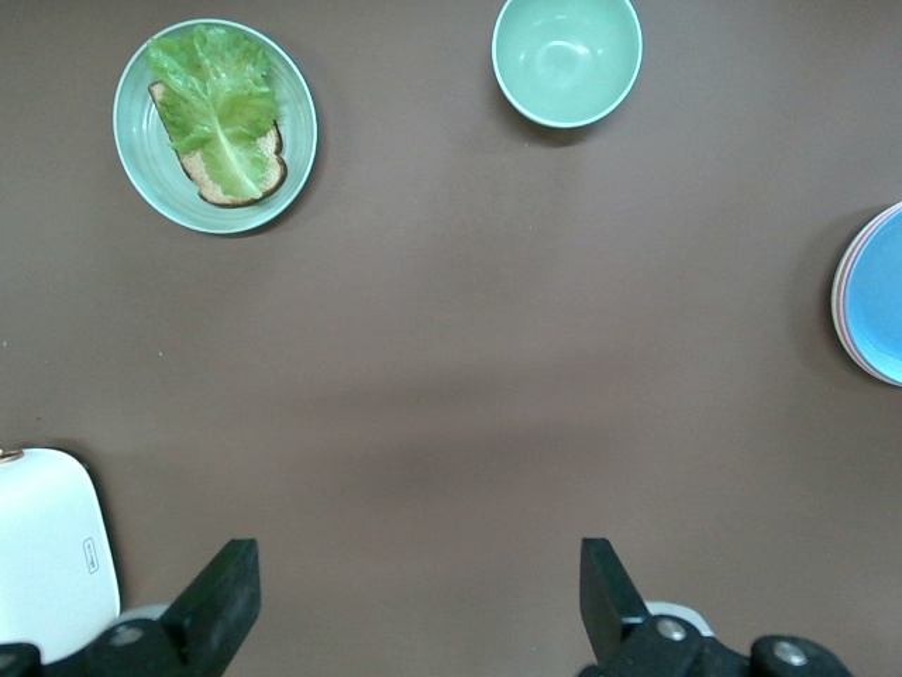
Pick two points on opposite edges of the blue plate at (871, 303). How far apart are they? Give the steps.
Real span: about 13.8 cm
Edge pixels: (873, 232), (873, 368)
Span in the image = 368 - 232 = 136 px
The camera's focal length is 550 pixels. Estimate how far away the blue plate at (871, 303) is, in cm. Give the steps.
Depth = focal length * real span / span in the image = 550 * 13.8 / 136 = 55.8 cm
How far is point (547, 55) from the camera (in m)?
0.53
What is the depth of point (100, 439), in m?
0.60
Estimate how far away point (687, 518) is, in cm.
60.5
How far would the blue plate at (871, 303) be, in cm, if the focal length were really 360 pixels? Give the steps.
Depth = focal length * real span / span in the image = 360 * 13.8 / 136 = 36.5 cm
